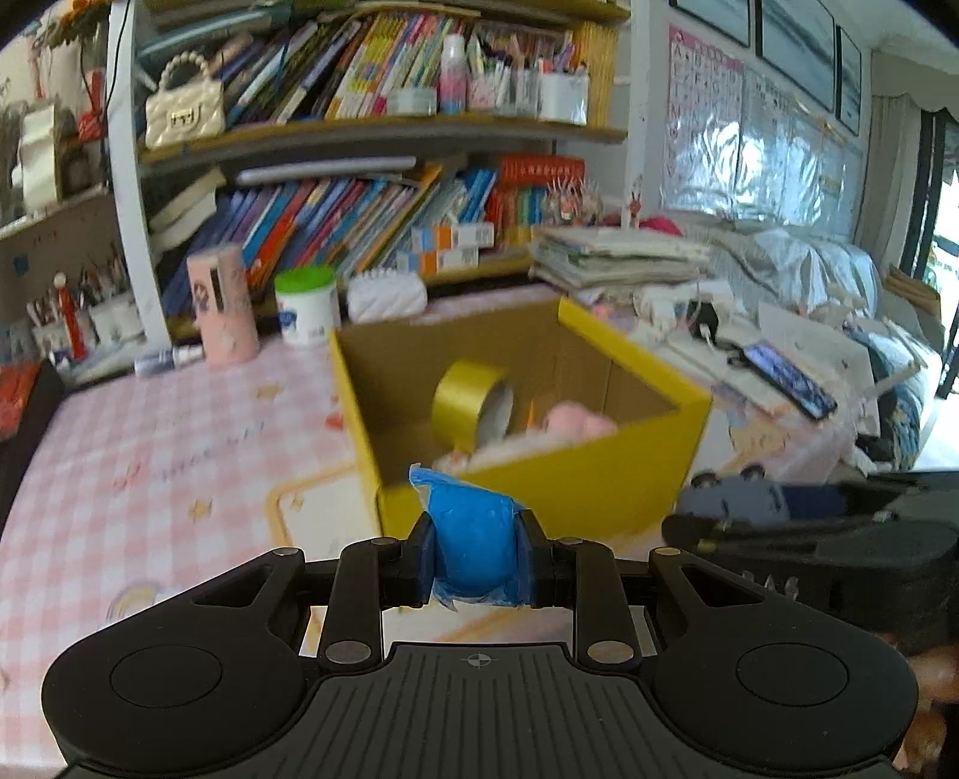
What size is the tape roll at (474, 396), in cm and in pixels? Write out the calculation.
Actual span ≈ 7.7 cm
Edges: (462, 450), (482, 364)
Span in pixels = √((482 - 462)² + (450 - 364)²) = 88 px
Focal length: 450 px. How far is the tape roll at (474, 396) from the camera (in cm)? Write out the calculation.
Depth = focal length × actual span / span in pixels = 450 × 7.7 / 88 = 39.4 cm
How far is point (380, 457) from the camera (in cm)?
42.3
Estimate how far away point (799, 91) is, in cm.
134.5
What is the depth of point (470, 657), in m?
0.059
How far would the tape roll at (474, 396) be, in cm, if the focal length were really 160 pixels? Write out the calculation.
Depth = focal length × actual span / span in pixels = 160 × 7.7 / 88 = 14.0 cm
